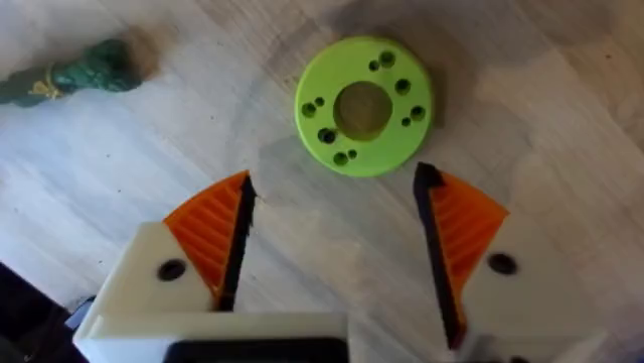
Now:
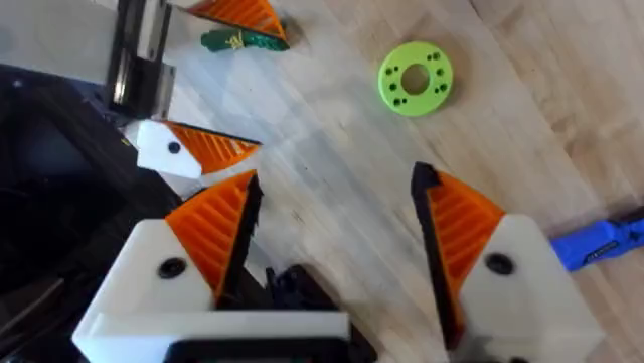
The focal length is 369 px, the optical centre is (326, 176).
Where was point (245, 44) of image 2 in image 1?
[64, 89]
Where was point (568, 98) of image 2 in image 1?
out of view
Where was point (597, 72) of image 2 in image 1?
out of view
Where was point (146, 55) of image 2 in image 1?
out of view
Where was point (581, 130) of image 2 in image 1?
out of view
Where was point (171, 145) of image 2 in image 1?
out of view
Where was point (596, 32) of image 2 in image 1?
out of view
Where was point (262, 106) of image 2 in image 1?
[131, 177]
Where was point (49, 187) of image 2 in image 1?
hidden
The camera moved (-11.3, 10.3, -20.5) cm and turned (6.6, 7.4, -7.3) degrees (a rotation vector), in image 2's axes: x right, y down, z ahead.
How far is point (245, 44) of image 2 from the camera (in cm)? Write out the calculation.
Match in image 1: (64, 89)
Lens distortion: small
Corrected for the turn = (64, 89) rotated by (-6.6, -7.4, 7.3) degrees = (6, 88)
Disparity in x = 6 − 245 = -239 px
Pixels from centre = 6 − 326 = -320 px
Depth = (focal length × move right − pixels from centre × move ahead) ÷ disparity = (369 × (-11.3) − (-320) × (-20.5)) ÷ (-239) = (-4169.7 − 6560) ÷ (-239) = -10729.7 ÷ (-239) = 44.9 cm
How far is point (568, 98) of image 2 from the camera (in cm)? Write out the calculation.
Match in image 1: out of view, so can't triangulate
Estimated depth ≈ 47.3 cm
